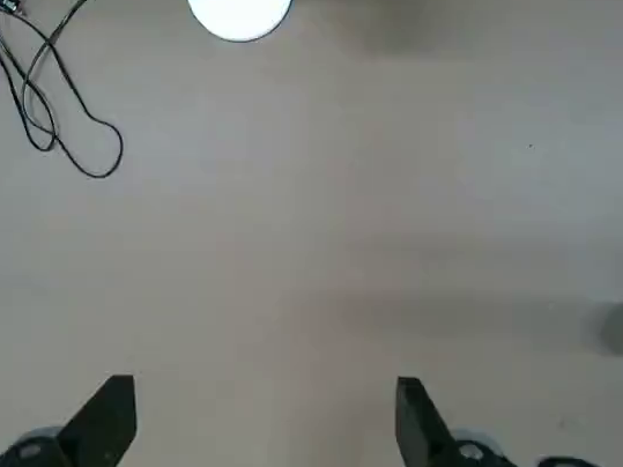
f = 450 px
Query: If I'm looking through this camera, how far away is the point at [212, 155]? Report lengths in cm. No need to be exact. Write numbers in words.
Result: Sixty-one centimetres
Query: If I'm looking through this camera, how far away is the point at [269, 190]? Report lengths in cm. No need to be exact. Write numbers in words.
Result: Sixty-one centimetres
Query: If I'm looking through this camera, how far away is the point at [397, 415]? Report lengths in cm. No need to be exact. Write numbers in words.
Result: Fourteen centimetres
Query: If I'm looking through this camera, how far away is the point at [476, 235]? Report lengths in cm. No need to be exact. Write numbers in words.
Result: Sixty-two centimetres
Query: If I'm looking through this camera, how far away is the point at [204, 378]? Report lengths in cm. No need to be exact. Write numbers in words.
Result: Sixty-four centimetres
